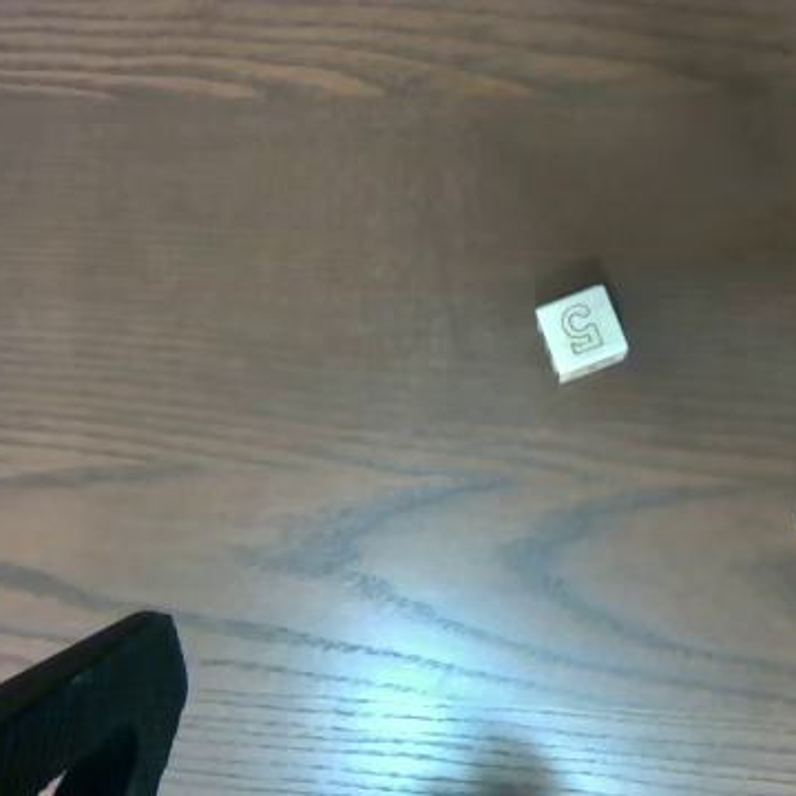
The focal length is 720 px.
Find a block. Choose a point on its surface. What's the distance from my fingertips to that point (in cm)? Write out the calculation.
Where the fingertips would meet: pixel (497, 652), depth ≈ 9.5 cm
Block: pixel (584, 341), depth ≈ 29.2 cm
Ahead = object depth - fingertip depth = 29.2 - 9.5 = 19.7 cm
Right of the fingertips ≈ 3.3 cm
Down from the fingertips ≈ -5.7 cm
Total distance = √(ahead² + right² + down²) = √(19.7² + 3.3² + (-5.7)²) = 20.8 cm
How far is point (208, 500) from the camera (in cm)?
32.8
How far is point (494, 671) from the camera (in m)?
0.31
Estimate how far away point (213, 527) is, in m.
0.33
